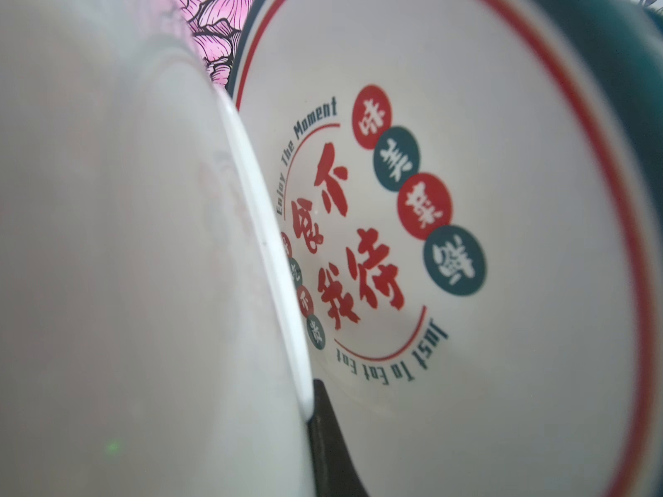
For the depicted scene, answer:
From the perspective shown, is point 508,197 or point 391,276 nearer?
point 508,197

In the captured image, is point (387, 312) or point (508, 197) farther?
point (387, 312)

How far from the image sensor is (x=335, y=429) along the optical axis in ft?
0.244

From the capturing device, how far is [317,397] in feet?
0.280

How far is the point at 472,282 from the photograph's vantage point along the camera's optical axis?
7.4cm

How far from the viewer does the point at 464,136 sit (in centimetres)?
6.9

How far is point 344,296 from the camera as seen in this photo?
0.119 metres

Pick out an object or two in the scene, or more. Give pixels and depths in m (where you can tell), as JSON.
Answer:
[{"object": "end plate", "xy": [80, 258]}, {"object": "lettered plate", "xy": [467, 258], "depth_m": 0.074}]

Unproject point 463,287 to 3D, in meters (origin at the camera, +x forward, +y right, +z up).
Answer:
(0.076, 0.032, -0.009)

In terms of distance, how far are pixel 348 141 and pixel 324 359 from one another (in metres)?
0.098

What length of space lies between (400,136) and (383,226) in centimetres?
2.6

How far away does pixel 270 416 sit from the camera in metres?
0.077

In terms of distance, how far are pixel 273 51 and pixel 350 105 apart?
68 mm

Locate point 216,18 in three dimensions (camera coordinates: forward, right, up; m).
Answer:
(0.259, -0.115, 0.214)

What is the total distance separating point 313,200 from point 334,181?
1.6 centimetres

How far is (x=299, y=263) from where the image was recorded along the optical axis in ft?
0.476

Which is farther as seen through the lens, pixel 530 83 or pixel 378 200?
pixel 378 200

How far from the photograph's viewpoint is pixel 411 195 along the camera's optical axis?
0.084m
